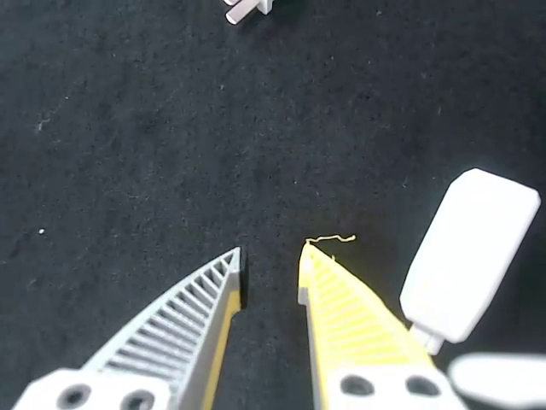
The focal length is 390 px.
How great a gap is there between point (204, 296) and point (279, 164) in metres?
0.068

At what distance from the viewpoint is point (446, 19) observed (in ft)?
0.505

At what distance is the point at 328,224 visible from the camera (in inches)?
5.80

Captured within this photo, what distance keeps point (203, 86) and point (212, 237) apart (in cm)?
6.6

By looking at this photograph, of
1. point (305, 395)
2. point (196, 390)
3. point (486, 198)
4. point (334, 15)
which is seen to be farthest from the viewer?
point (334, 15)

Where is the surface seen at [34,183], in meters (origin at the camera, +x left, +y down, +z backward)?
(0.105, -0.008, -0.178)

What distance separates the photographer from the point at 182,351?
0.285 ft

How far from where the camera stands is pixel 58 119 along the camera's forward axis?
0.182 meters

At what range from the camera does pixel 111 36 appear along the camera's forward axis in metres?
0.185

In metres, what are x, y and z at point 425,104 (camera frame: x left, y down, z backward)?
(-0.062, -0.036, -0.149)

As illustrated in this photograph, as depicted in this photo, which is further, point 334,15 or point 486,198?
point 334,15

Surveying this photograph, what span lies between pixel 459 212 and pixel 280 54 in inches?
3.81

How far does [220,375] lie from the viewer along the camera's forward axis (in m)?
0.145

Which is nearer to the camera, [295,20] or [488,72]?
[488,72]

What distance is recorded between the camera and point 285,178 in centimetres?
15.4

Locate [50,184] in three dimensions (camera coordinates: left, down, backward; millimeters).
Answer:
(96, -7, -176)

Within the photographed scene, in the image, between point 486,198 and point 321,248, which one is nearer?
point 486,198

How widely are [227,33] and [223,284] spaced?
0.116 m

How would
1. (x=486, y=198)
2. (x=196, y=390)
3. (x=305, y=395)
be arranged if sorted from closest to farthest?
1. (x=196, y=390)
2. (x=486, y=198)
3. (x=305, y=395)

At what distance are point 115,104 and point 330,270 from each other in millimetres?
124

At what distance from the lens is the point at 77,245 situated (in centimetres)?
16.7

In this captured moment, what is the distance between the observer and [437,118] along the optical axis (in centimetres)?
14.7

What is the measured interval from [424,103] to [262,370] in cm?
11.7
